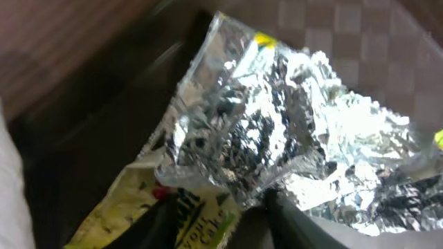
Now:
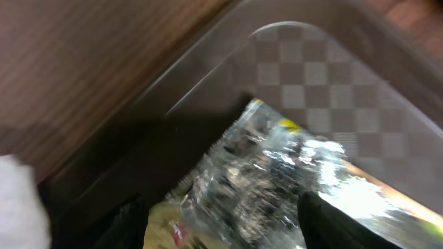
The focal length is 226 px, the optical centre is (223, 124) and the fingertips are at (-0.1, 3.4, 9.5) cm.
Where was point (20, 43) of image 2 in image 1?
out of view
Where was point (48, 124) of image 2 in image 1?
[28, 55]
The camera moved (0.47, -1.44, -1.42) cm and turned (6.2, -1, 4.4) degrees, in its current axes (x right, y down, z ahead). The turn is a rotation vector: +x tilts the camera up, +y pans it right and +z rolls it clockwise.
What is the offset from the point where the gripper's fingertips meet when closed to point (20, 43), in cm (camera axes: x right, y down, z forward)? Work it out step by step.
Match in image 1: out of view, so can't triangulate
Estimated depth ≈ 13.2 cm
Right of the camera ≈ -12.0 cm
Down from the camera ≈ -4.8 cm
From the fingertips = (right, down, depth) - fingertips = (-12.0, -4.8, 13.2) - (-0.1, 3.4, 9.5) = (-11.9, -8.2, 3.7) cm
Would closing now pinch that exact spot? no
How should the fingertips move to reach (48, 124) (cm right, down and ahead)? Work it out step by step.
Match in image 1: (28, 55)
Lens distortion: small
Without the rotation = (28, 55) rotated by (-6.2, 1, -4.4) degrees = (35, 96)
Parallax in y = 96 - 124 = -28 px
Pixels from centre = 96 - 124 = -28 px
Depth = (focal length · move down - pixels from centre · move ahead) / parallax = (226 · (-1.44) - (-28) · (-1.42)) / (-28) = (-325.44 - 39.76) / (-28) = -365.2 / (-28) = 13.0 cm
Right of the camera = (x - centre x) · depth / focal length = (48 - 223) · 13.0 / 226 = -10.1 cm
Down from the camera = (y - centre y) · depth / focal length = (124 - 124) · 13.0 / 226 = 0.0 cm
From the fingertips = (right, down, depth) - fingertips = (-10.1, 0.0, 13.0) - (-0.1, 3.4, 9.5) = (-10.0, -3.4, 3.5) cm
Would closing now pinch that exact spot? no
